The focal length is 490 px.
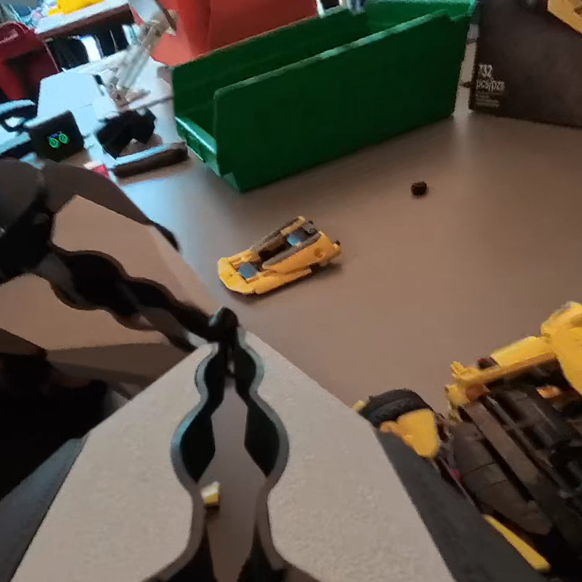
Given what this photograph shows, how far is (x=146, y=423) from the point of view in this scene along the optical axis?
9.2cm

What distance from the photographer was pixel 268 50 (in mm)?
701

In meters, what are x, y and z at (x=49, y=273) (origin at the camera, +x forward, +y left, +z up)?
(0.201, 0.103, 0.005)

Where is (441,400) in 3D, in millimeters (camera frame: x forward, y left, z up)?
(268, -80, -63)

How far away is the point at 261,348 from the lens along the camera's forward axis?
0.122m

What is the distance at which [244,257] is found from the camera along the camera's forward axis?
426mm

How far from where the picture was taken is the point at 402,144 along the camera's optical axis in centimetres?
59.0

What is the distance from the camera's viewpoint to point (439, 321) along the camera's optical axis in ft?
1.066

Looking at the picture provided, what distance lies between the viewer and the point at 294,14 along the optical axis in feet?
3.628

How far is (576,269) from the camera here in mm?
349

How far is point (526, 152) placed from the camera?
510 mm
